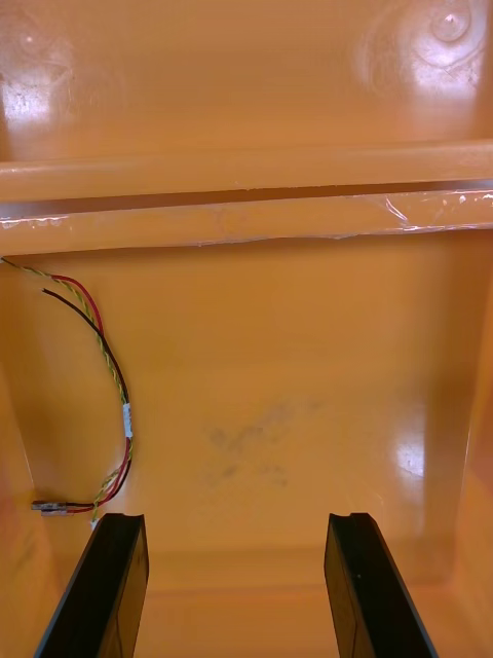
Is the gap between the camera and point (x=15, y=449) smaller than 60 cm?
yes

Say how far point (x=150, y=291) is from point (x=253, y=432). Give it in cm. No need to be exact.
roughly 11 cm

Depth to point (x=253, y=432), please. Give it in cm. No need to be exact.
roughly 27 cm

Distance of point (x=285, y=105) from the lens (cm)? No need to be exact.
roughly 21 cm

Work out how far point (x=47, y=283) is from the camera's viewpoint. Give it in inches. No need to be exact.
roughly 9 in

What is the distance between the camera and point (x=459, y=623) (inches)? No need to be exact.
roughly 11 in

